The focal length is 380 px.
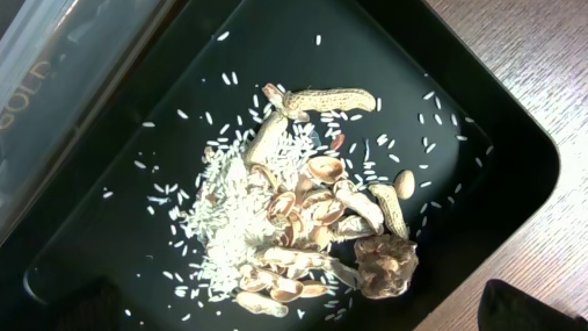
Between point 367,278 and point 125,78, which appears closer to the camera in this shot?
point 125,78

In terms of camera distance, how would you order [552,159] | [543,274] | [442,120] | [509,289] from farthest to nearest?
[543,274]
[442,120]
[552,159]
[509,289]

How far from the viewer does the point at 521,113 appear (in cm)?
17.9

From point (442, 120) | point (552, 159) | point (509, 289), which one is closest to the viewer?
point (509, 289)

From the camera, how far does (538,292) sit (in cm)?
24.8

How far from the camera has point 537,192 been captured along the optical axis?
190 mm

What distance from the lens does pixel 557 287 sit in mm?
248

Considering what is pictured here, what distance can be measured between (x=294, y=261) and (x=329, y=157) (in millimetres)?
63

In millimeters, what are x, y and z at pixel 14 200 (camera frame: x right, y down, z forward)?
(-139, 17, 188)

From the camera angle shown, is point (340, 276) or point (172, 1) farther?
point (340, 276)

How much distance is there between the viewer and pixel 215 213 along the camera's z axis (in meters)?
0.217

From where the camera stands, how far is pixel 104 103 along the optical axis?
18.9cm

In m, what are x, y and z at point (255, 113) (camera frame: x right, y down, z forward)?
(-0.021, -0.029, 0.207)

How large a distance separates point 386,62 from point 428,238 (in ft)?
0.356

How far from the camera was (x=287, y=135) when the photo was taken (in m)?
0.209

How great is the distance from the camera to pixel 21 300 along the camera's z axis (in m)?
0.222

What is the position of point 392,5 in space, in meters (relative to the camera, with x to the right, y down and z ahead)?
(0.048, -0.077, 0.179)

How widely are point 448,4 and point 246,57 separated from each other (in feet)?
0.370

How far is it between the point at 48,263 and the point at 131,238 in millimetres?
53

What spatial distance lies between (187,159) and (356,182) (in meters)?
0.097

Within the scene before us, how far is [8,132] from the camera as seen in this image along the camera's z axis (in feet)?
0.414

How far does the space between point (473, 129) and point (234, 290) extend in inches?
6.77
